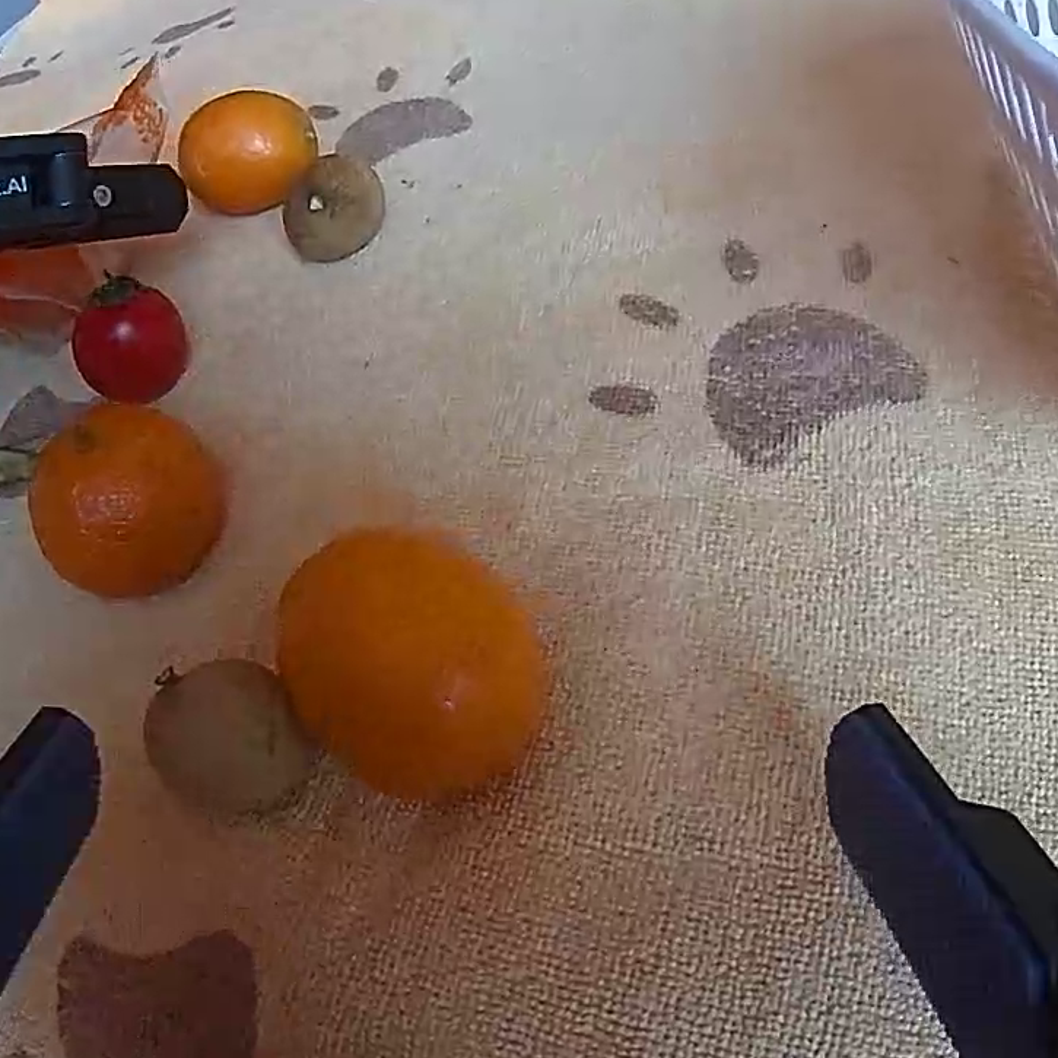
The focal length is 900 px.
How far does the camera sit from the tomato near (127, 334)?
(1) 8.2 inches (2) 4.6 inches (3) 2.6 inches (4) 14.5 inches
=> (1)
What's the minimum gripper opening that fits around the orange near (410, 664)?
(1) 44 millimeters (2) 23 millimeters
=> (1)
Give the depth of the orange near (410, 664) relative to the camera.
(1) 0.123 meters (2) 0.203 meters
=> (1)
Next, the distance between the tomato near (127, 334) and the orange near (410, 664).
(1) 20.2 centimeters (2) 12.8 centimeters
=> (2)
